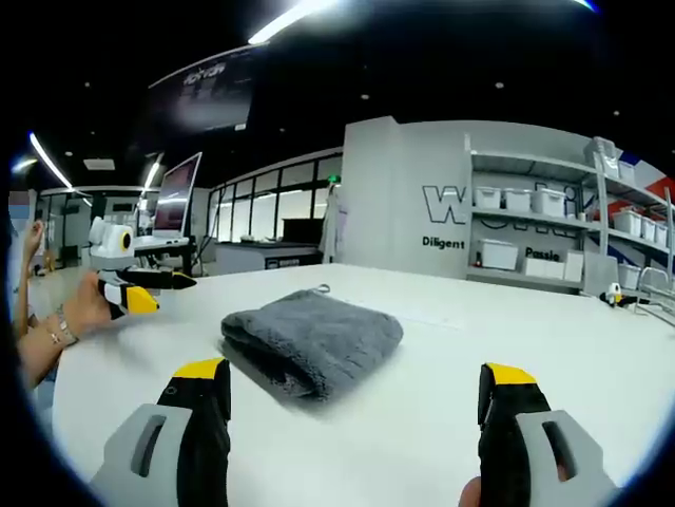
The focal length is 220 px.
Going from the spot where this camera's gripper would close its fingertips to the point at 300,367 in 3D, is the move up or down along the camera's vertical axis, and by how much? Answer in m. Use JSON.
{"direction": "down", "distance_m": 0.033}

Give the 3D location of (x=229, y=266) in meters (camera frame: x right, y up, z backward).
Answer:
(-1.599, -0.041, -2.640)

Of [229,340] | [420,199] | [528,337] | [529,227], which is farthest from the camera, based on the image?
[420,199]

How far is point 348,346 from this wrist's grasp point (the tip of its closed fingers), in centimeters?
9.1

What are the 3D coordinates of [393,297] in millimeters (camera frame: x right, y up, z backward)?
(116, -91, -593)

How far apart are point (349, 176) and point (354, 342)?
2.969m

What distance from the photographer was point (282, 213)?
15.043 feet

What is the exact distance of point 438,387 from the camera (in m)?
0.204

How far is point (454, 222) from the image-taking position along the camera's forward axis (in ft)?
7.951

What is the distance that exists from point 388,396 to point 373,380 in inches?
1.22

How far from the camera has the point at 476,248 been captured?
223.1 centimetres

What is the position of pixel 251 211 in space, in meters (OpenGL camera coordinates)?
(-2.496, 1.302, -5.132)

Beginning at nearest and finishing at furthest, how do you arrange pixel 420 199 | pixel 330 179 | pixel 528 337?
pixel 528 337
pixel 420 199
pixel 330 179

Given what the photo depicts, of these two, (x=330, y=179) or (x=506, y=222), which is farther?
(x=330, y=179)

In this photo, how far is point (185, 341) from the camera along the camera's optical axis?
238mm

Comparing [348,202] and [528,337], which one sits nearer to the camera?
[528,337]

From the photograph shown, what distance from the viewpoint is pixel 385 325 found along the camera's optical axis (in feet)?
0.914

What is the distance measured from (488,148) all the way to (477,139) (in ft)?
0.609

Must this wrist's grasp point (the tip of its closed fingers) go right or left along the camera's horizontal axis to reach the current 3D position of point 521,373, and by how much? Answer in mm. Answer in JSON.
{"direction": "right", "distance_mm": 68}

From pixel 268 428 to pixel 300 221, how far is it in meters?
4.112

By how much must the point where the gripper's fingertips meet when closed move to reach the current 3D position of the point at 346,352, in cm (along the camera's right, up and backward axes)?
(-1.6, -3.1, -7.8)

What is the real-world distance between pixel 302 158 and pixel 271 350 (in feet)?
14.975

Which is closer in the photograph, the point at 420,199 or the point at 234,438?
the point at 234,438

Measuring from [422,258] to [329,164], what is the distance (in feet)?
8.250

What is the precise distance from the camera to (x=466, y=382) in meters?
0.206

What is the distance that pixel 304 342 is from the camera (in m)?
0.193

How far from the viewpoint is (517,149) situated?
6.214ft
